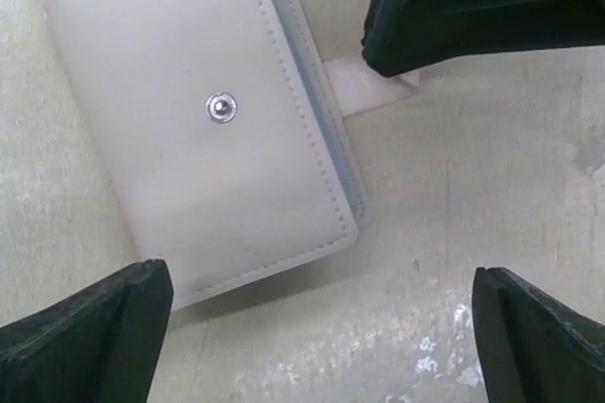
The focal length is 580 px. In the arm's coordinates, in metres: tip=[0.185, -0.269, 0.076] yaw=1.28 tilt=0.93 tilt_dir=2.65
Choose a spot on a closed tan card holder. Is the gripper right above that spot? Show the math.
Closed tan card holder: at (200, 112)
Going straight down, the gripper lands at: (299, 270)
Error right in the image ≈ -0.030 m
Error up in the image ≈ 0.046 m
Image right, in the arm's axes = (cos(yaw), sin(yaw)) = (cos(1.28), sin(1.28)) = (0.287, 0.958)
Image up, in the arm's axes = (-sin(yaw), cos(yaw)) = (-0.958, 0.287)
Move = error right * image right + error up * image up = -0.030 * (0.287, 0.958) + 0.046 * (-0.958, 0.287) = (-0.053, -0.016) m
Goal = tip + move = (0.185, -0.269) + (-0.053, -0.016) = (0.132, -0.285) m
Distance to move = sqrt((-0.053)^2 + (-0.016)^2) = 0.055 m
Lined up (within 0.02 m)? 0.055 >= 0.02, so no
